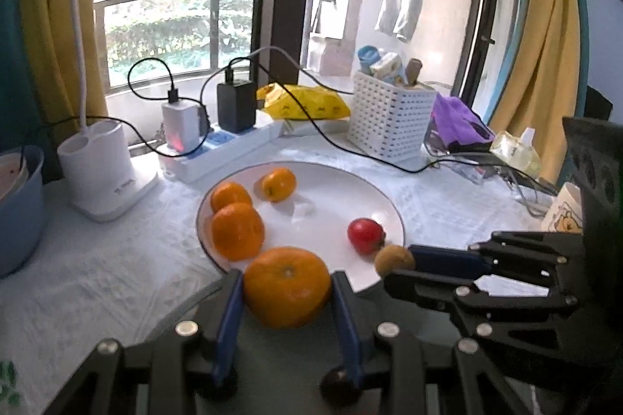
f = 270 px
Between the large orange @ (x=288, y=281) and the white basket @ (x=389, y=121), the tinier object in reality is the large orange.
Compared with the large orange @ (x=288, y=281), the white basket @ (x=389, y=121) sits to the right in the photo.
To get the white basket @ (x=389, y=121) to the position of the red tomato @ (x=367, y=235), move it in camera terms 71 millimeters to the left, 138 millimeters down and 113 millimeters back.
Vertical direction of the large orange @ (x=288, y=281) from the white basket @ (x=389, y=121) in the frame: down
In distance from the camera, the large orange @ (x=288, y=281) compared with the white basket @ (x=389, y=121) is closer.
